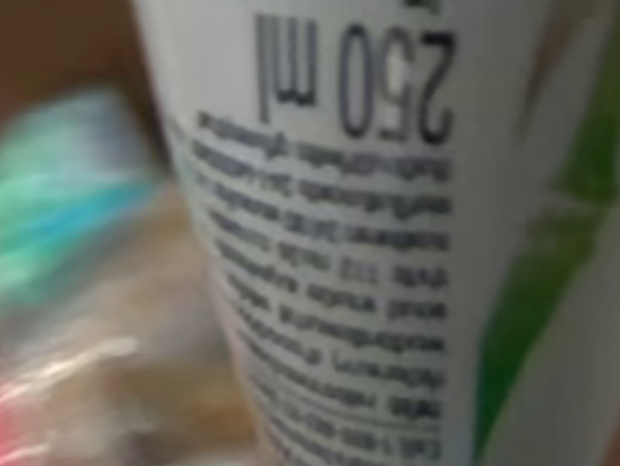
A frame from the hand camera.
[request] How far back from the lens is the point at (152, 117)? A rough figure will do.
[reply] 38 centimeters
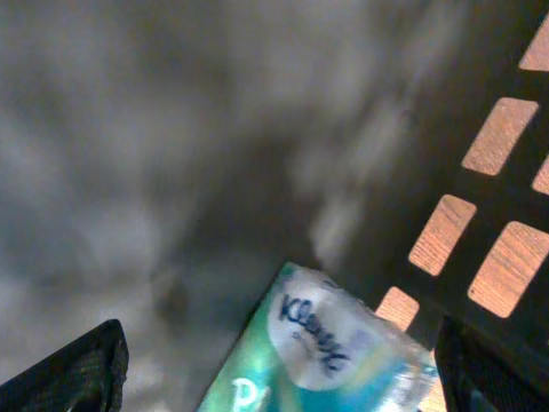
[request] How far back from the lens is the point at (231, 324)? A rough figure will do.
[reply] 13 centimeters
